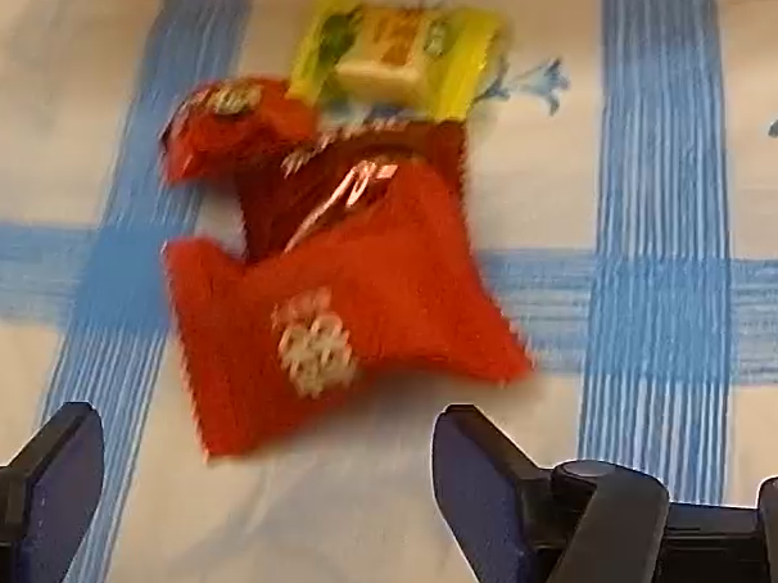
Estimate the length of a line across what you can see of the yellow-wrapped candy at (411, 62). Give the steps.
Physical span ≈ 4.9 cm
Edges: (296, 49), (494, 72)
Span in the image = √((494 - 296)² + (72 - 49)²) = 199 px
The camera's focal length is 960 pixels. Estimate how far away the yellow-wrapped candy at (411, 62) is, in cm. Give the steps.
Distance from the camera = focal length × physical span / span in the image = 960 × 4.9 / 199 = 23.6 cm
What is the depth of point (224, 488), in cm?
19.4
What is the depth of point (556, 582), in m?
0.073
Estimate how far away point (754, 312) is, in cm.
17.1
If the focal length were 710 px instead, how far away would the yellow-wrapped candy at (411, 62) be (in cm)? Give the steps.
Distance from the camera = focal length × physical span / span in the image = 710 × 4.9 / 199 = 17.5 cm
